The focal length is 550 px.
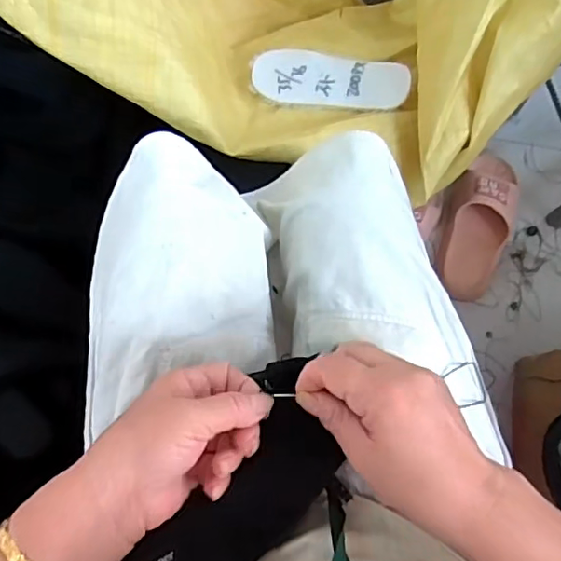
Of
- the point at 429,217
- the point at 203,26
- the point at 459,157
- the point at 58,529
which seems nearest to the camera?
the point at 58,529

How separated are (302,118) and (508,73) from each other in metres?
0.23

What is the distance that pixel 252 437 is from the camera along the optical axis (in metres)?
0.35

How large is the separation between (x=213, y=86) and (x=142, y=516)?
494 millimetres

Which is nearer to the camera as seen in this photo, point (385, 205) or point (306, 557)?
point (306, 557)

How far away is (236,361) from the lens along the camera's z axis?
434mm

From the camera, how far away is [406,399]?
0.31 meters

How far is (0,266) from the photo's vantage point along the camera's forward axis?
0.70 meters

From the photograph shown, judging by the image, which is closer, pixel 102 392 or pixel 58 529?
pixel 58 529

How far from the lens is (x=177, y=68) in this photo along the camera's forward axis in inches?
23.77

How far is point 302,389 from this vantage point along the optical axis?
36.3 centimetres

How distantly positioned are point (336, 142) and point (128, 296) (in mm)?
222

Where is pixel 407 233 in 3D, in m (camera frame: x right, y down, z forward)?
(0.107, -0.040, 0.462)

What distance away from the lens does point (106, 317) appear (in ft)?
1.43

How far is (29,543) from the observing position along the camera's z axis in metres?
0.29

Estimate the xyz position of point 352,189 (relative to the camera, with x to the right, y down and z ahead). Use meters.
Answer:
(0.060, -0.075, 0.456)

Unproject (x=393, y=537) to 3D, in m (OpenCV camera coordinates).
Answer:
(0.078, 0.176, 0.383)

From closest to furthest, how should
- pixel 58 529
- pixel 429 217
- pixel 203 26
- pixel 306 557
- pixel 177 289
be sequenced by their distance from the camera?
pixel 58 529 → pixel 306 557 → pixel 177 289 → pixel 203 26 → pixel 429 217

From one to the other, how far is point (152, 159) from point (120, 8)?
0.26m

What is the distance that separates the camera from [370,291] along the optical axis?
0.44 m

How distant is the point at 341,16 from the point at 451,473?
1.993ft

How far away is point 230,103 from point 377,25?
212mm

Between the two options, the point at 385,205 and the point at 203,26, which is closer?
the point at 385,205
